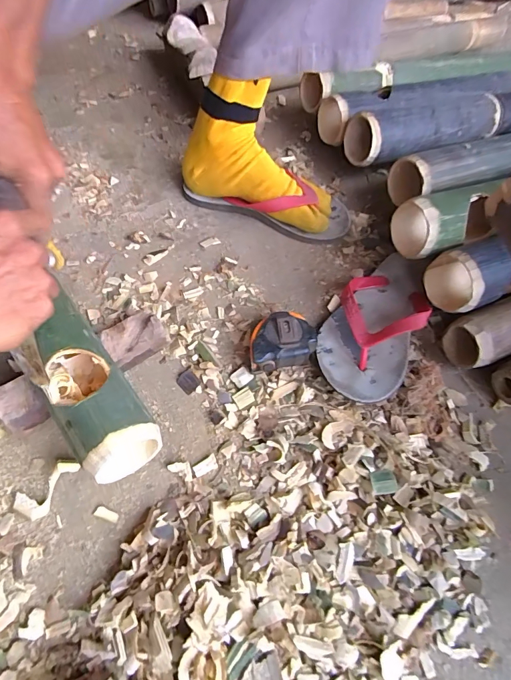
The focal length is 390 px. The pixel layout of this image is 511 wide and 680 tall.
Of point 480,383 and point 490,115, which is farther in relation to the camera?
point 490,115

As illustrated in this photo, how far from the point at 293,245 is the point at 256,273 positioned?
7.6 centimetres

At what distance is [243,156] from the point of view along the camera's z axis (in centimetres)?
48.6

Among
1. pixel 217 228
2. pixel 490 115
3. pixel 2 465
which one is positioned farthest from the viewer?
pixel 490 115

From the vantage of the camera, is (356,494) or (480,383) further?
(480,383)

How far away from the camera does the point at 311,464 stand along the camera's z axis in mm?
360

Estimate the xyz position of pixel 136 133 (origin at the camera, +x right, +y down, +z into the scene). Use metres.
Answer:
(-0.192, -0.334, 0.630)

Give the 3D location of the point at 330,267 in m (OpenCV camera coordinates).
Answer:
(0.097, -0.095, 0.508)

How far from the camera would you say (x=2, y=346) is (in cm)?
25.6

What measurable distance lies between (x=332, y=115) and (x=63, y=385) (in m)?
0.51

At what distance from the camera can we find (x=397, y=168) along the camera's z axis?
0.51m

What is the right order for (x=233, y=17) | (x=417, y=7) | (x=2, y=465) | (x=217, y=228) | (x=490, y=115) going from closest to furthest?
1. (x=2, y=465)
2. (x=233, y=17)
3. (x=217, y=228)
4. (x=490, y=115)
5. (x=417, y=7)

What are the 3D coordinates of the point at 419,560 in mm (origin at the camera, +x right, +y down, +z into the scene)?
(138, 187, 328)

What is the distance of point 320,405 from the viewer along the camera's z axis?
39.5cm

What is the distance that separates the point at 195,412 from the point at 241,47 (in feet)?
1.26

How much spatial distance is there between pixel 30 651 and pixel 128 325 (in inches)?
10.61

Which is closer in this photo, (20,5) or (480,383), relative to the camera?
(20,5)

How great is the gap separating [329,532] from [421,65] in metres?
0.75

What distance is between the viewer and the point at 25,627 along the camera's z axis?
0.938 feet

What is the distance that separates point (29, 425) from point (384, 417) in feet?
1.09

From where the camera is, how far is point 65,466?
339mm

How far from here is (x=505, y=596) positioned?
31.7 cm

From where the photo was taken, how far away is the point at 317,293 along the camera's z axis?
19.06 inches
